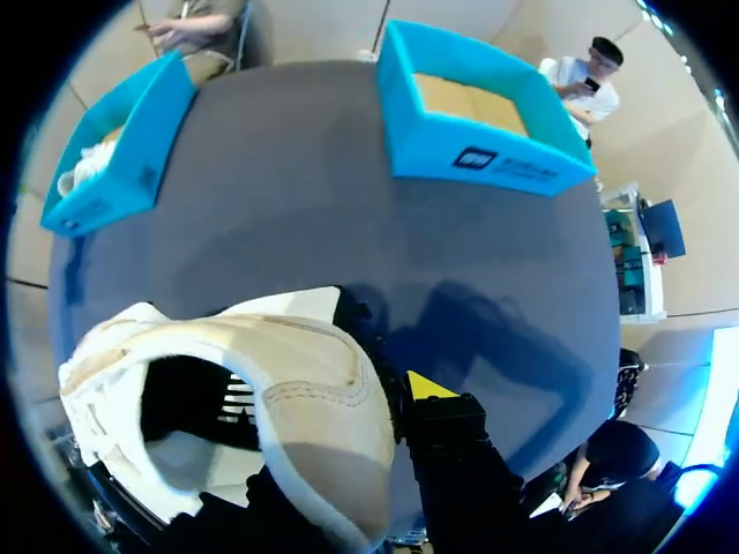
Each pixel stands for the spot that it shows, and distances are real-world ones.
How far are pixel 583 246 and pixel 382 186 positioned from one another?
0.492m

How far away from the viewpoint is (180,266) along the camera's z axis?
0.849ft

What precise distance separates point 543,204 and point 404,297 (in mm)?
366

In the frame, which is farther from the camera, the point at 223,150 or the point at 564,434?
the point at 564,434

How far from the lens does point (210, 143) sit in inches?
11.12

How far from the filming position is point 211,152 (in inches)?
11.11

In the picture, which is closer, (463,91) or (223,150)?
(223,150)

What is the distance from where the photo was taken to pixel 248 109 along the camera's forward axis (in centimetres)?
30.2

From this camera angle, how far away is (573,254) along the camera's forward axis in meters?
0.421

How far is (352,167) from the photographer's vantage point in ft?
1.085

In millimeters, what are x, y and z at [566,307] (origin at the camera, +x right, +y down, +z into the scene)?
(370, 49, 398)

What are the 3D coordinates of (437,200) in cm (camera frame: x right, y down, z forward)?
(7.9, -12.9, 35.4)

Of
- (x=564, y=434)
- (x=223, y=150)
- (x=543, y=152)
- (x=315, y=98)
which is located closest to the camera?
(x=543, y=152)

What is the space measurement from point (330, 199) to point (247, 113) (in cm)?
25.2

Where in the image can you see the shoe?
(232, 382)

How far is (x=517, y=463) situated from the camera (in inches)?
13.36

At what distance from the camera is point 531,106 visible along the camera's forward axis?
386 millimetres

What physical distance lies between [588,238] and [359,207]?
0.559 meters
